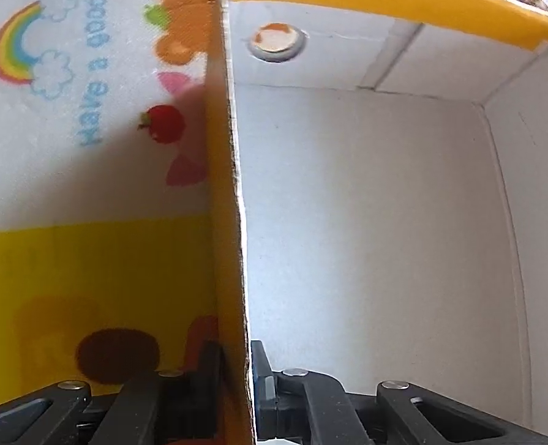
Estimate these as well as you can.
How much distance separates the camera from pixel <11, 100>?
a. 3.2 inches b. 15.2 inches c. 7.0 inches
c
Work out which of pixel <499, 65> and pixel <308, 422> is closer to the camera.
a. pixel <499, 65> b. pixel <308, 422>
b
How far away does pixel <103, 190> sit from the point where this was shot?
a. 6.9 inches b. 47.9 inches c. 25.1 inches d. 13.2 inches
a
